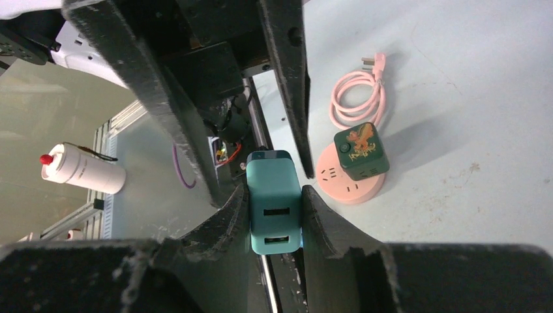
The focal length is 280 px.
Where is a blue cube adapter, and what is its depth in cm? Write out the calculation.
Pixel: (273, 182)
Edge pixels: (271, 151), (278, 253)
Size in pixels = √((278 - 271)² + (253 - 151)²) = 102 px
True size ≈ 5.4 cm
Depth = focal length · true size / size in pixels = 280 · 5.4 / 102 = 14.8 cm
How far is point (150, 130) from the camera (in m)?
0.775
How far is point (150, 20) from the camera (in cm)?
15.1
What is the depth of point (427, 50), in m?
0.459
